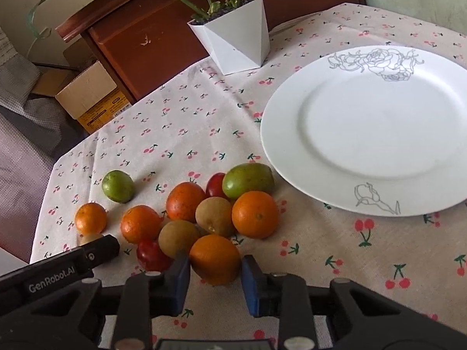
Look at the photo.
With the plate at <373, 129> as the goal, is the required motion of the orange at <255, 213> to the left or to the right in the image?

right

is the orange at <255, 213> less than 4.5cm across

yep

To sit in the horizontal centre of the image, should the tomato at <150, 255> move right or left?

right

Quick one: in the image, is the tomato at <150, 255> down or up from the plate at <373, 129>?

down

